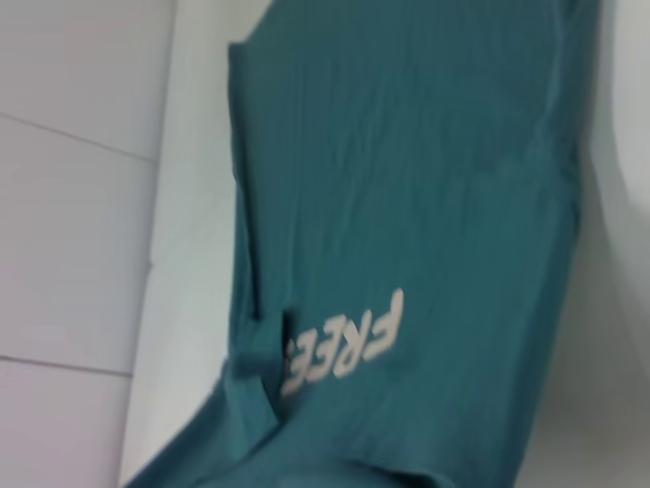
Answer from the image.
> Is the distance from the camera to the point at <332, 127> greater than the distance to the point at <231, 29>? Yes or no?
no
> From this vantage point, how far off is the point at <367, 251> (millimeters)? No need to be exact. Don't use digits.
four hundred sixty-four millimetres
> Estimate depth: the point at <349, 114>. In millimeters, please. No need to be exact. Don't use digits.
five hundred forty-five millimetres
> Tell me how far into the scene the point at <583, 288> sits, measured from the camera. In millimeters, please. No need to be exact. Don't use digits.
three hundred six millimetres
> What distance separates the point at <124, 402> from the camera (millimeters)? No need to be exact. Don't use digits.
nine hundred seventy-three millimetres
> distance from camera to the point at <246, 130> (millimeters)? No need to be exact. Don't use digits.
seven hundred sixty-three millimetres
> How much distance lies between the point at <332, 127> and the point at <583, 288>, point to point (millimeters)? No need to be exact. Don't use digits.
three hundred eighteen millimetres
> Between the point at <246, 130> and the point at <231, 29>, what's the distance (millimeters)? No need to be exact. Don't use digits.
two hundred forty-one millimetres
